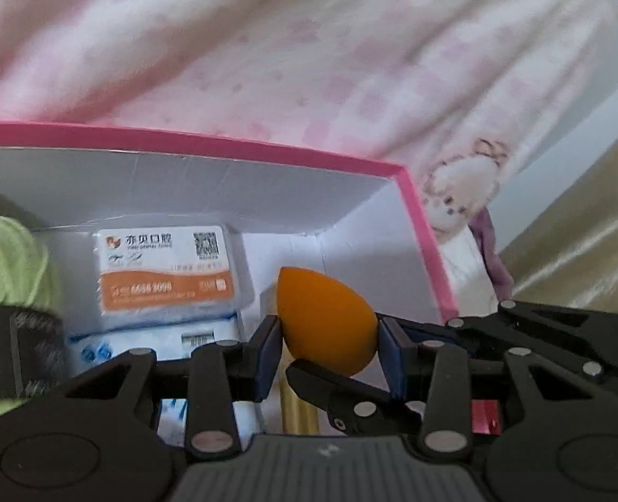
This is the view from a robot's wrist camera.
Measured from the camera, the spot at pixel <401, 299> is 10 inches away.
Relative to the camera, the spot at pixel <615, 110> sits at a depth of 24 inches.
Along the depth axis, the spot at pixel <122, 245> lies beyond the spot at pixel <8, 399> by 4 inches.
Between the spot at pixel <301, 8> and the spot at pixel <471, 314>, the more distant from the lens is the spot at pixel <471, 314>.
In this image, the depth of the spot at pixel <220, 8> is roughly 6 inches.
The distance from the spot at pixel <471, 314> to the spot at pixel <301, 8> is 13 inches.
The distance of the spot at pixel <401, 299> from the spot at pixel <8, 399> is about 9 inches.
